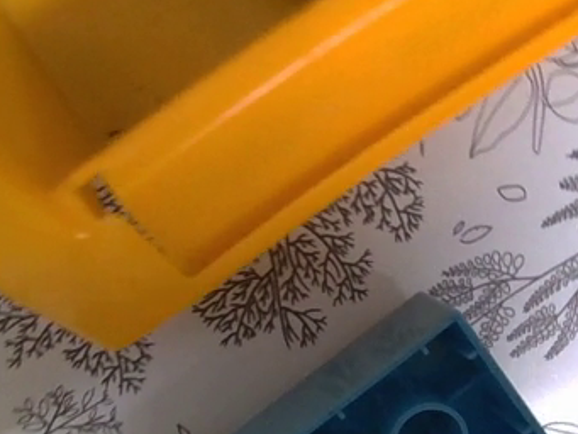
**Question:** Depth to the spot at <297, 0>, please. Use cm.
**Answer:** 11.4

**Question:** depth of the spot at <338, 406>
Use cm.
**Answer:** 9.9

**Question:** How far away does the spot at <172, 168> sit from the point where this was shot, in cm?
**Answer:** 7.3

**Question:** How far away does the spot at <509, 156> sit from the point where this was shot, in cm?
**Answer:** 12.2

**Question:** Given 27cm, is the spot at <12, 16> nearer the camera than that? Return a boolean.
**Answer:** true

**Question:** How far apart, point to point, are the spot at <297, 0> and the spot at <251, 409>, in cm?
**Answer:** 7.2

